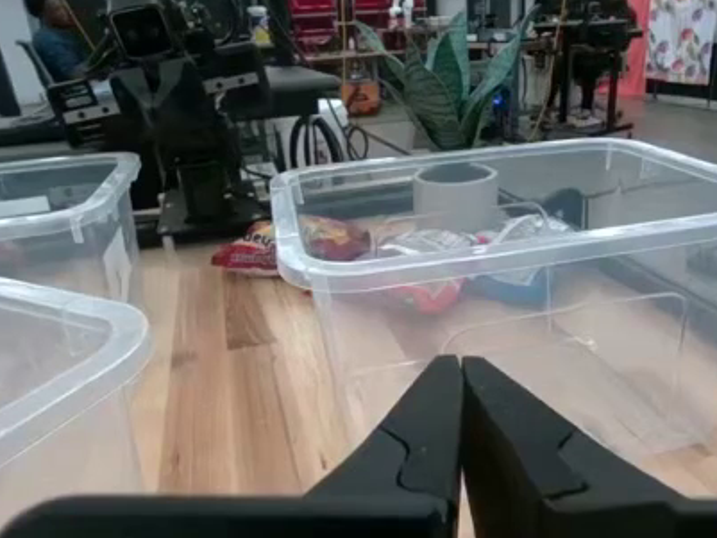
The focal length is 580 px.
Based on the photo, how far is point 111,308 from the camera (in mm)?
214

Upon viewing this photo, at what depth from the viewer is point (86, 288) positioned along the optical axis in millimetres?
363

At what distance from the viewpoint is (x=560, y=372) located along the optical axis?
27.1 cm

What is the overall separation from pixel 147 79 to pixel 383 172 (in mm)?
266

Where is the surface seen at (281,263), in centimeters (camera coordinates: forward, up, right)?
(23.2, 0.2, -3.0)

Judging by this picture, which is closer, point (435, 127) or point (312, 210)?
point (312, 210)

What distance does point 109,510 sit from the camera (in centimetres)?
3.5

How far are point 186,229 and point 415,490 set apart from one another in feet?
2.29

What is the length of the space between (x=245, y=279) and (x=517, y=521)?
21.96 inches

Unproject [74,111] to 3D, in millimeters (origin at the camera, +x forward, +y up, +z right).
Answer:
(556, 144, -259)

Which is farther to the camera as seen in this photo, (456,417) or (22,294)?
(22,294)

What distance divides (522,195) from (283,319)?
0.23 m

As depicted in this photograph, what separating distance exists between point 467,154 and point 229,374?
0.24 meters

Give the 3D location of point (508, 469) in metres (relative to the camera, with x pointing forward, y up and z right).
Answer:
(0.069, -0.025, 0.019)

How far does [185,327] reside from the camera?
0.53m

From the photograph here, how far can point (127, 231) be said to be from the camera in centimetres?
46.3

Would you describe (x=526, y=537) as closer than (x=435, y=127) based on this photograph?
Yes

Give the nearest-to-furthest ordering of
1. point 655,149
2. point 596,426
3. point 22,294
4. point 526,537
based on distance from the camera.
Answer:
point 526,537, point 22,294, point 596,426, point 655,149

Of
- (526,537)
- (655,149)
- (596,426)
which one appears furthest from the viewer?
(655,149)

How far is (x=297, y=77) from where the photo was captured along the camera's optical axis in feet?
3.88

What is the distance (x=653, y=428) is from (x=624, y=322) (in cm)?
8.6

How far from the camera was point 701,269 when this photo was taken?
0.26 metres

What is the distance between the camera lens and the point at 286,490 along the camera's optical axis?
0.33 m
